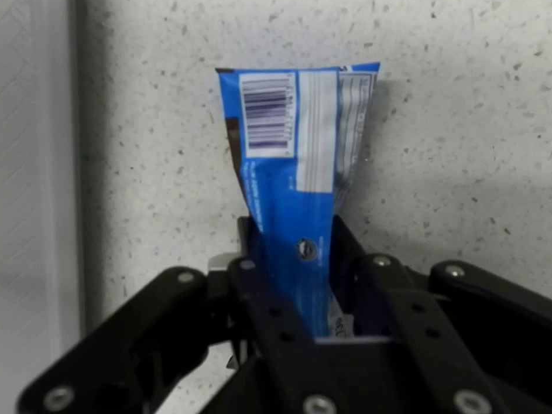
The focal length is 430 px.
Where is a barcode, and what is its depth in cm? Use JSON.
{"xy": [267, 88], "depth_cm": 13.9}
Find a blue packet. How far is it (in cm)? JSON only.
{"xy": [295, 110], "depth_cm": 13.8}
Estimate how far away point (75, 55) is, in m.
0.151
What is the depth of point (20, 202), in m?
0.180
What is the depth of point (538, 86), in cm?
16.1
